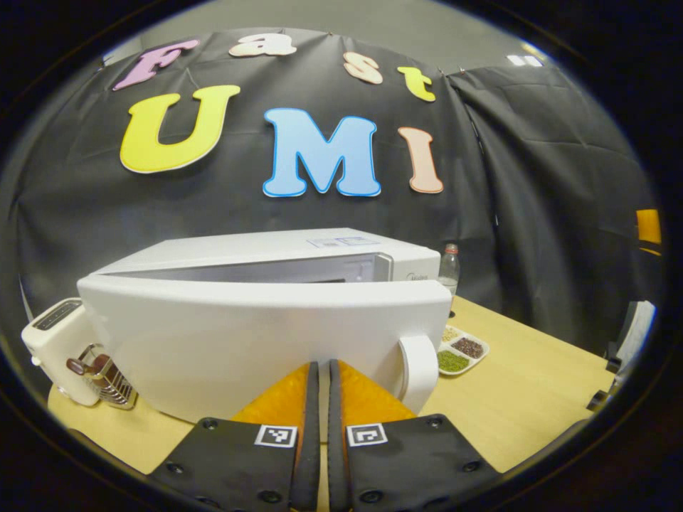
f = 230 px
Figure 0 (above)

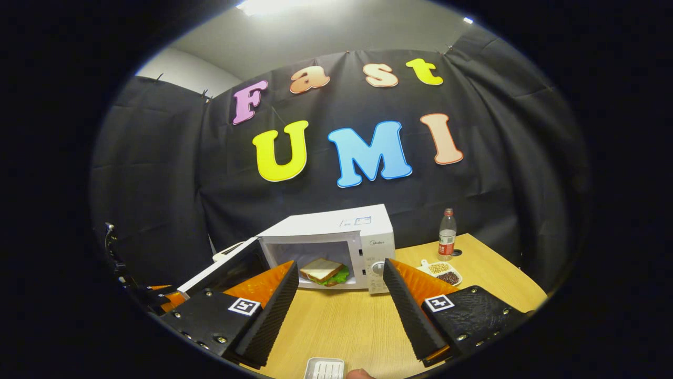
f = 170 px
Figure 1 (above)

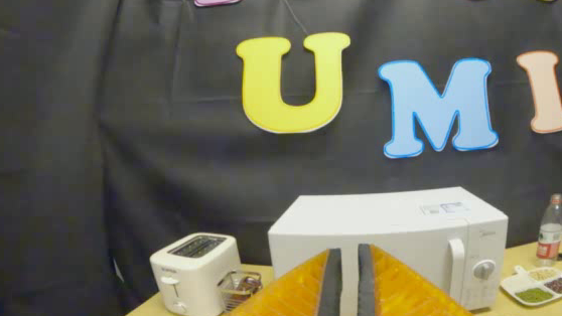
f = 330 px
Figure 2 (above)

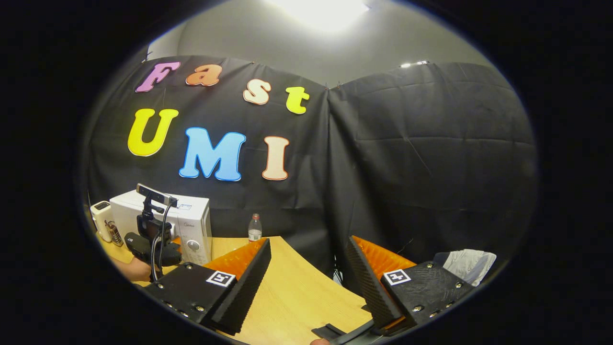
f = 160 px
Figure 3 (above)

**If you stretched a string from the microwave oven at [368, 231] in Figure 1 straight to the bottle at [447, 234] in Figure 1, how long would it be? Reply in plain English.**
Around 30.9 centimeters, point to point.

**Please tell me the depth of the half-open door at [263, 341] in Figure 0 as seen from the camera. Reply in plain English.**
I'd say 13.0 centimeters.

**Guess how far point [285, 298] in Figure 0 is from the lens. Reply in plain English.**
13.1 centimeters.

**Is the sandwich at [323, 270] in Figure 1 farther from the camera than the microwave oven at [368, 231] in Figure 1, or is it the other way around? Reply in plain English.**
It's the sandwich.

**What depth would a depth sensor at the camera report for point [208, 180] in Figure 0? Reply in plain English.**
I'd estimate 46.6 centimeters.

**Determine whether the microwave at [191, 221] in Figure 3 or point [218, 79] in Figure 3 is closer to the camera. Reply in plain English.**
It looks like the microwave at [191, 221] in Figure 3 is nearer.

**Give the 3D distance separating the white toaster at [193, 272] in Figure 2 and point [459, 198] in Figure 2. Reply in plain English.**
They're about 58.8 centimeters apart.

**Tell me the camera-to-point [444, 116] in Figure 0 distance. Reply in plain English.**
Somewhere near 82.6 centimeters.

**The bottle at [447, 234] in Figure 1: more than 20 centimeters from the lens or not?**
yes

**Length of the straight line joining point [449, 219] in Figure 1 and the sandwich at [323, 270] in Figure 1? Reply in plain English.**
Estimated: 45.4 centimeters.

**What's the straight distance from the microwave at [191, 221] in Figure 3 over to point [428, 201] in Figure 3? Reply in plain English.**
Around 95.6 centimeters.

